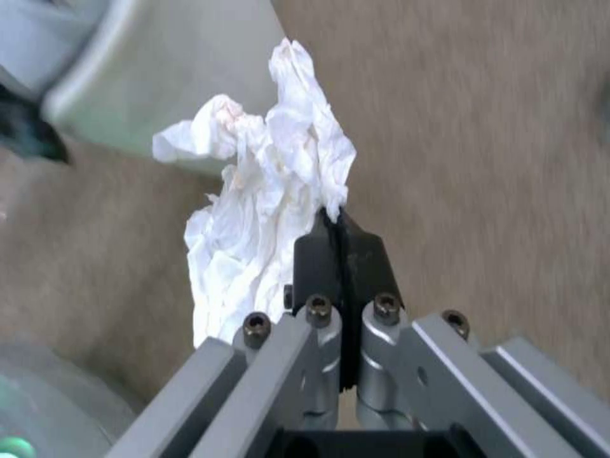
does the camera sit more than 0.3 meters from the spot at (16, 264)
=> Yes.
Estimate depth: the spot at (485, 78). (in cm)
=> 43.3 centimeters.
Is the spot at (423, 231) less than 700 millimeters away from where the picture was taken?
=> Yes.
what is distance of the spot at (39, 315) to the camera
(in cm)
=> 50.5 centimeters.
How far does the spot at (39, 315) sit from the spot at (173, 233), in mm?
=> 254 millimeters.
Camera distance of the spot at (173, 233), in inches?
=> 19.0 inches.
